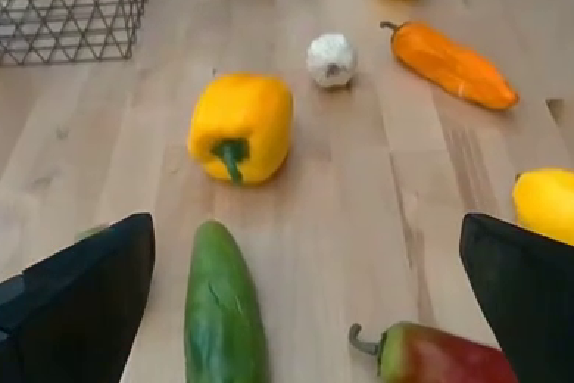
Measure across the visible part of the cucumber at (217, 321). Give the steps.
Actual span ≈ 4.5 cm
Edges: (184, 321), (261, 321)
Span in the image = 261 − 184 = 77 px
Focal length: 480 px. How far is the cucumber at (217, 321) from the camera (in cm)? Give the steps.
Distance from the camera = focal length × actual span ÷ span in the image = 480 × 4.5 ÷ 77 = 28.1 cm
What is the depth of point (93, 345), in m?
0.078
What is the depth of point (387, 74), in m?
0.446
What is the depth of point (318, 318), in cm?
30.9
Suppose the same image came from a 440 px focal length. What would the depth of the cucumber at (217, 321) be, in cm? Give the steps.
Distance from the camera = focal length × actual span ÷ span in the image = 440 × 4.5 ÷ 77 = 25.7 cm
